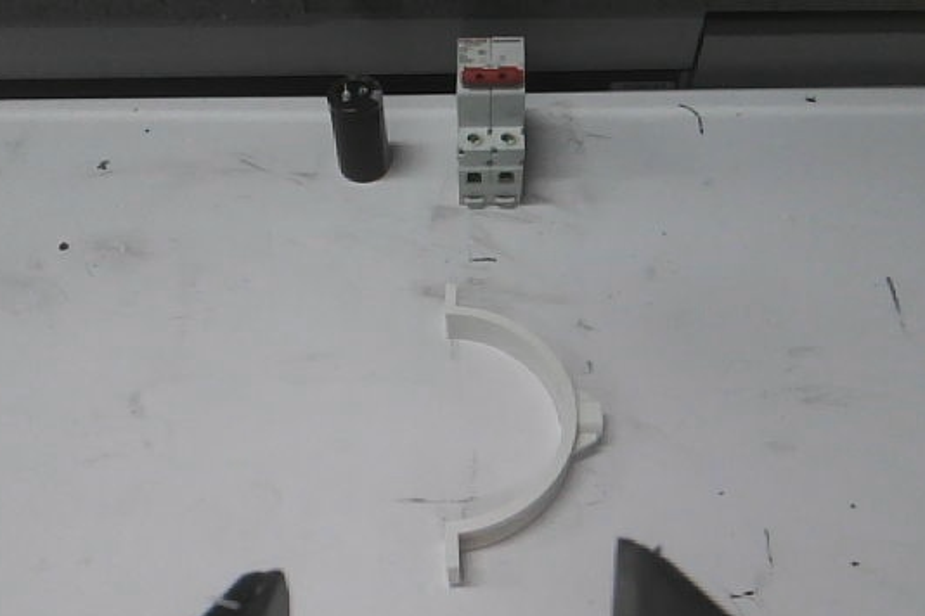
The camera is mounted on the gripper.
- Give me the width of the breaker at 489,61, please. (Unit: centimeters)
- Around 3.5cm across.
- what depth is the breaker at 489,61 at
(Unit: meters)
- The camera is 0.442m from the breaker at 489,61.
